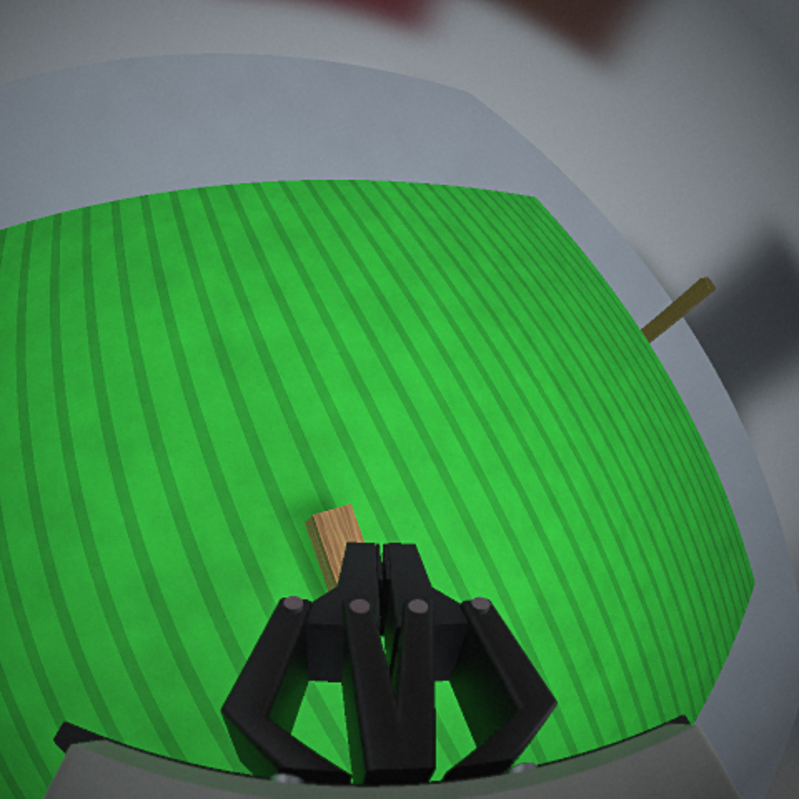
Give the lateral move that would center the gripper on the block. Give it in centimetres.
2.5 centimeters left or so.

How should I move, left or right, to get my gripper in line with the spot at x=158, y=315?
Looks like left.

What left-right and up-down translation of the end effector aligns it with the spot at x=305, y=317, leaving depth alone in centimetres?
Correction is 6.9 centimeters left and 5.3 centimeters up.

